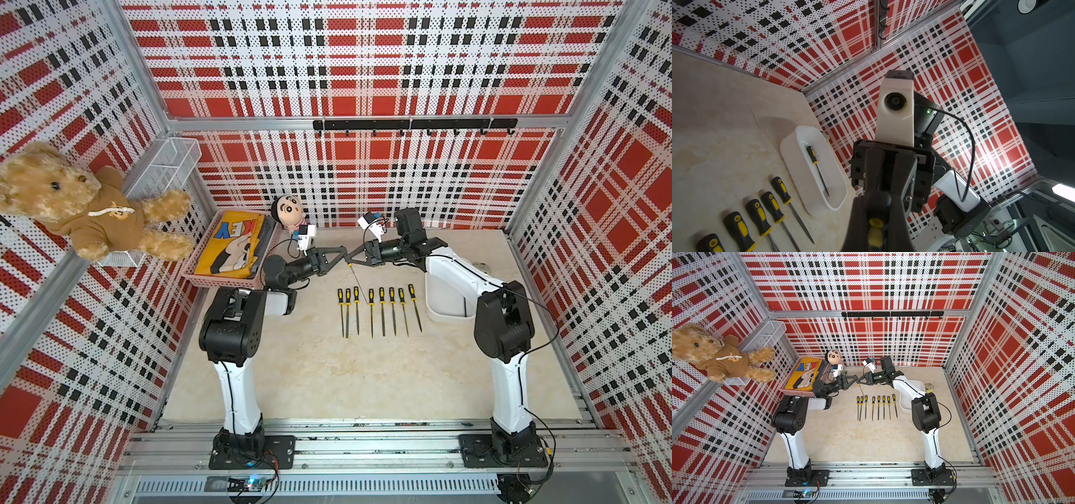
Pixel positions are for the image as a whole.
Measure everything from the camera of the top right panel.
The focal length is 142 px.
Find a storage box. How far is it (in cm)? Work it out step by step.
Pixel: (789, 152)
Endpoints: (796, 127), (832, 211)
Size in the image = sqrt((832 - 796)^2 + (211 - 127)^2) = 91 px
True size: about 22.6 cm
Distance = focal length * true size / size in the image = 142 * 22.6 / 91 = 35.3 cm
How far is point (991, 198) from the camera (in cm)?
80.5
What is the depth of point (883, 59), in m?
0.790
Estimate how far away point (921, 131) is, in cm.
23.3
